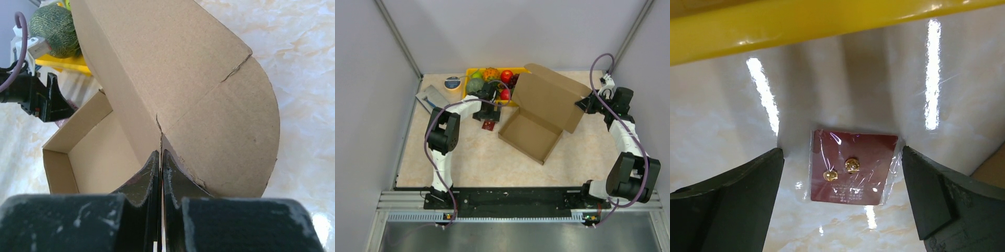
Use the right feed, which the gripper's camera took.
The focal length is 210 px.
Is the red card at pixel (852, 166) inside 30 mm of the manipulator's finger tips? yes
